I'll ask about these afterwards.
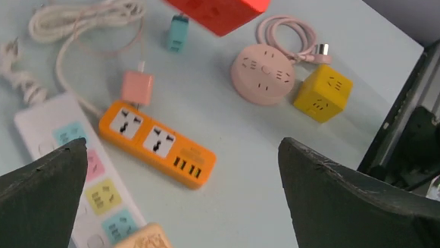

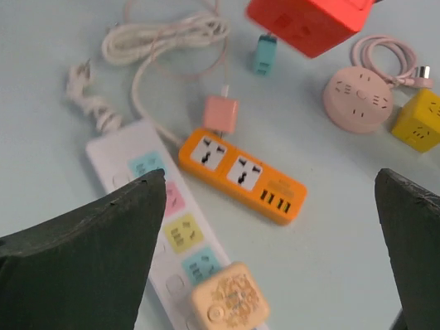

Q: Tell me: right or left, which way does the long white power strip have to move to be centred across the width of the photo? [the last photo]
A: right
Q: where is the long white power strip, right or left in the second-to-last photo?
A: left
